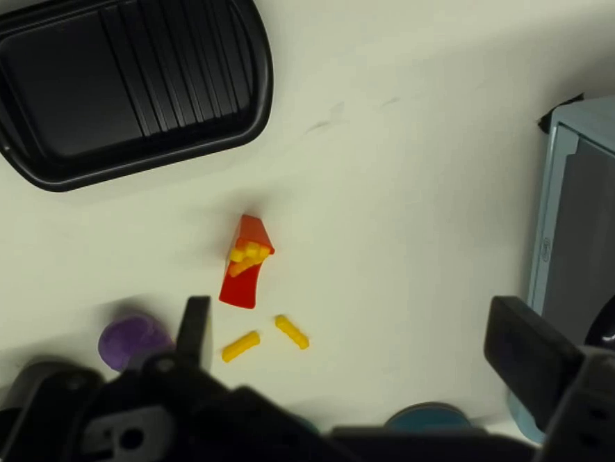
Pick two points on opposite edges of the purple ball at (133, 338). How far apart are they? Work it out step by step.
True size ≈ 7.3 cm
Edges: (99, 354), (162, 326)
Apparent size = sqrt((162 - 99)^2 + (354 - 326)^2) = 69 px
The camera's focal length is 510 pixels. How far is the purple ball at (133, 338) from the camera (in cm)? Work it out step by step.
Depth = focal length * true size / apparent size = 510 * 7.3 / 69 = 54.0 cm
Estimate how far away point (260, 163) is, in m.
0.50
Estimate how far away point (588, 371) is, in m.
0.11
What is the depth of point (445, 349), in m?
0.64
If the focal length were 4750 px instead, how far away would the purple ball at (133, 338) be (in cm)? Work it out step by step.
Depth = focal length * true size / apparent size = 4750 * 7.3 / 69 = 502.5 cm
